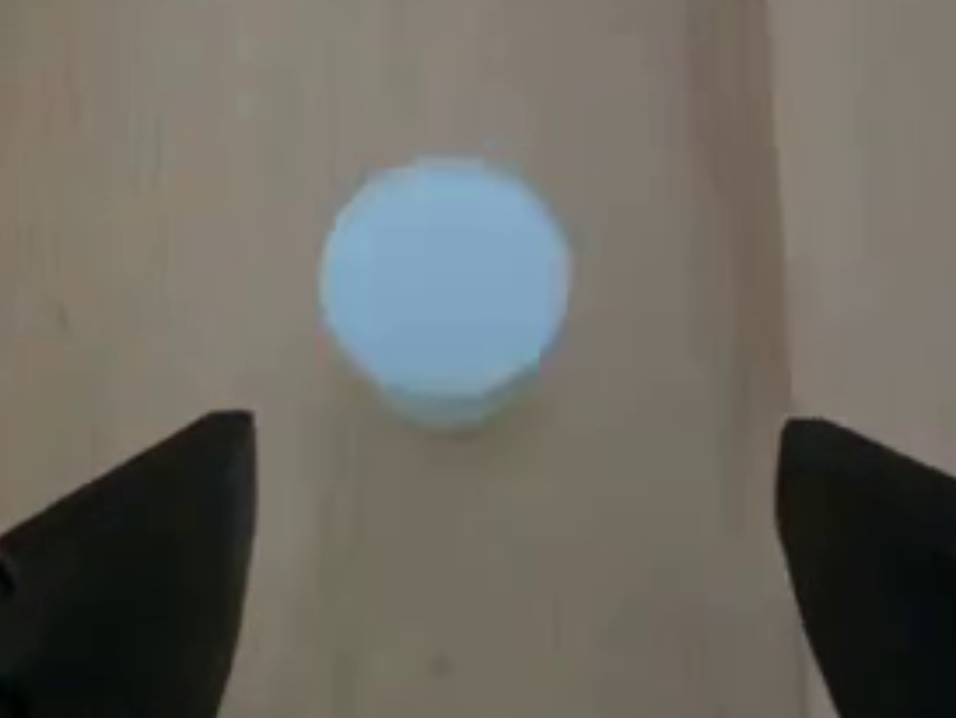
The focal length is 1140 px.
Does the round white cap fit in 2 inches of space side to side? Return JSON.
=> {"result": true}
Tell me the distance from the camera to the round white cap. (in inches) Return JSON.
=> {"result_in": 4.6}
